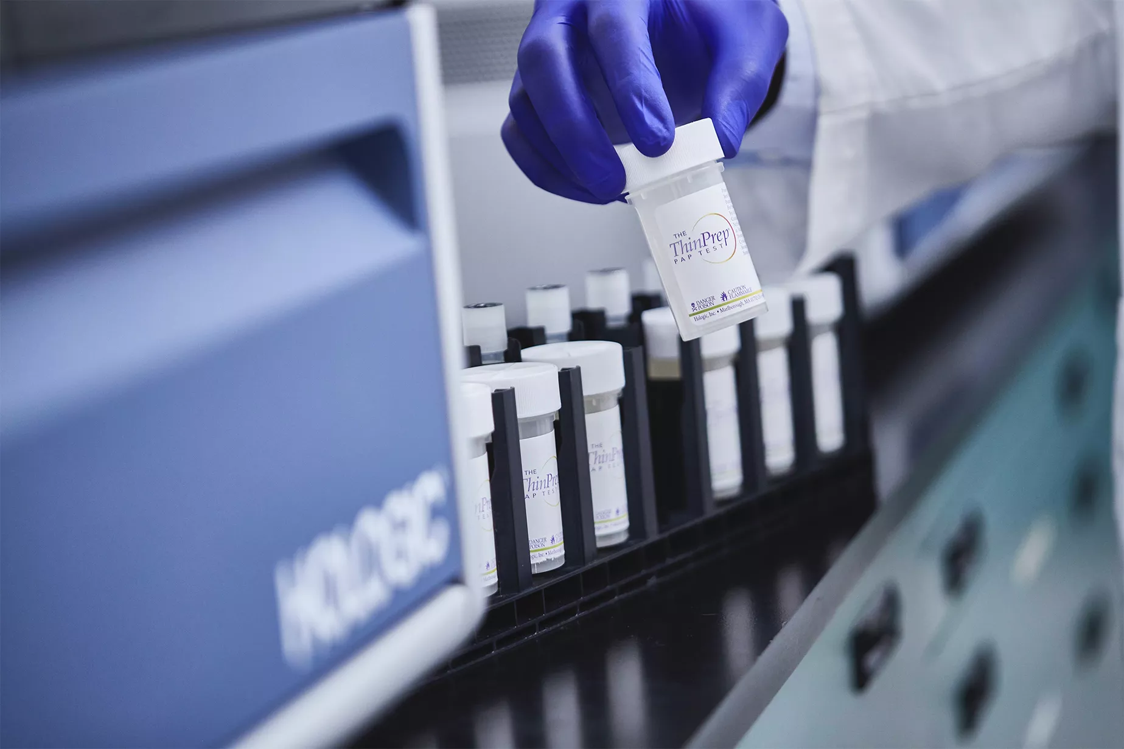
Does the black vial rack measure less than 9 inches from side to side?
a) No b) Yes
b
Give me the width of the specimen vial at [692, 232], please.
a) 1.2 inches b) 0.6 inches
a
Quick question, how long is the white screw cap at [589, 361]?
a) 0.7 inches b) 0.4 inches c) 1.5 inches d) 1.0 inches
c
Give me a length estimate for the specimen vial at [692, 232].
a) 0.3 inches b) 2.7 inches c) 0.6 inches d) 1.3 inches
b
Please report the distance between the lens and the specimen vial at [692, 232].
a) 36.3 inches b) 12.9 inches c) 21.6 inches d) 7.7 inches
c
